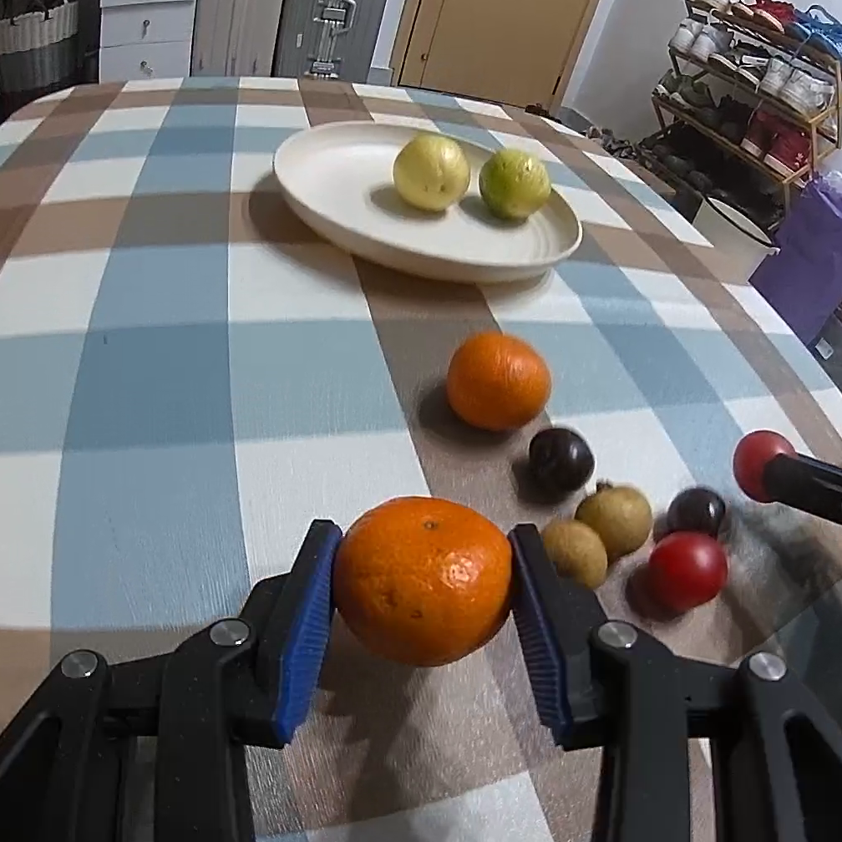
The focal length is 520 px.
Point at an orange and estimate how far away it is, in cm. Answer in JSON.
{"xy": [423, 580], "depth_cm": 9.7}
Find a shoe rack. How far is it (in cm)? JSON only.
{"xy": [756, 89], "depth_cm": 109.7}
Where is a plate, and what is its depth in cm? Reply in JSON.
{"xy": [338, 173], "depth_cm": 32.0}
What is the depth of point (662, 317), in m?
0.315
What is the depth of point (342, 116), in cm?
42.8
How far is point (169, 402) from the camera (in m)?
0.178
